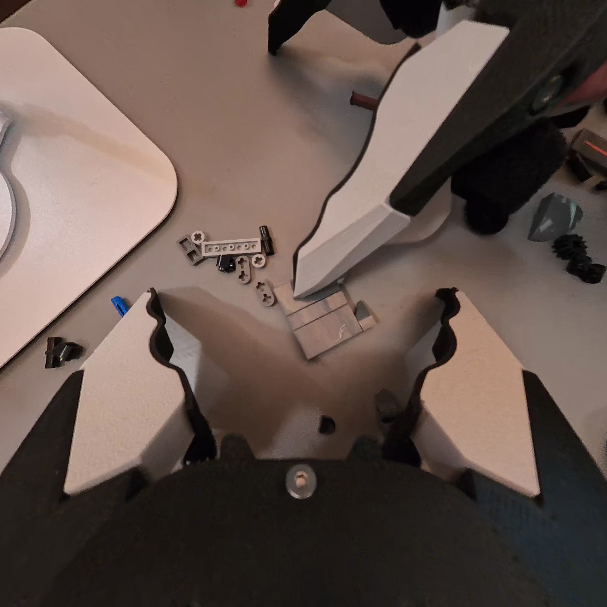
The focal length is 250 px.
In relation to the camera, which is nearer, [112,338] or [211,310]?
[112,338]

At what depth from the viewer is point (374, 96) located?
0.154 metres

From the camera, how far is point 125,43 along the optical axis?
160 millimetres

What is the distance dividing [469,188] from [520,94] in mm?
36

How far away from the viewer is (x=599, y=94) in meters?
0.080

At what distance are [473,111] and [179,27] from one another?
0.203 metres

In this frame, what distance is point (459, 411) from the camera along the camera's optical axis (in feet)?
0.215

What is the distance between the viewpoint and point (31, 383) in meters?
0.134

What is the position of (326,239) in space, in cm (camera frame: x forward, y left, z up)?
(9.6, -0.9, 2.4)

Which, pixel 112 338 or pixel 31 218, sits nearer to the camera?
pixel 112 338

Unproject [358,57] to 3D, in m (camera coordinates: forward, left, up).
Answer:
(0.158, -0.034, 0.153)

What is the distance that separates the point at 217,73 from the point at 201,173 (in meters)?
0.066

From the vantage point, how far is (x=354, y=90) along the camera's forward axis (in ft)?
0.509

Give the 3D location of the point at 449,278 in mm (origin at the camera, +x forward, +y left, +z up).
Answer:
(140, -80, 14)

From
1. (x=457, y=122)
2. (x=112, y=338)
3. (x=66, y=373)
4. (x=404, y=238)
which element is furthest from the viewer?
(x=66, y=373)

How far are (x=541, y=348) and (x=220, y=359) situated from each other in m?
0.170

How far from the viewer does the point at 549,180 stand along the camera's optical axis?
14.7cm

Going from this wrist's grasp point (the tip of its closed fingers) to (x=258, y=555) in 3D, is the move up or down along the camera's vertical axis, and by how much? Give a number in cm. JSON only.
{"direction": "down", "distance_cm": 5.6}

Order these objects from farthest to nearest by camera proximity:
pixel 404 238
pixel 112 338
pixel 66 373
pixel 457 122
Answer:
1. pixel 66 373
2. pixel 404 238
3. pixel 112 338
4. pixel 457 122

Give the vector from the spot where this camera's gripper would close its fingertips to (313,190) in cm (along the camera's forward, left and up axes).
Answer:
(-0.4, -0.6, 5.0)

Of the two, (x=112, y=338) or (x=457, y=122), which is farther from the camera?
(x=112, y=338)

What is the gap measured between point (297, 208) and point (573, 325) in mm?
162

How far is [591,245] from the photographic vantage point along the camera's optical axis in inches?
5.56

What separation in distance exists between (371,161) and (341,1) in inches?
4.26

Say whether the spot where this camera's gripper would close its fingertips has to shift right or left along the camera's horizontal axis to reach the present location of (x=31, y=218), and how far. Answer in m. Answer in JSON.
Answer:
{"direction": "left", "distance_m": 0.152}

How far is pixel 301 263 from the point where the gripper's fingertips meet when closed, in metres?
0.042

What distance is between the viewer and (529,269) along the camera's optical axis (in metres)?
0.140
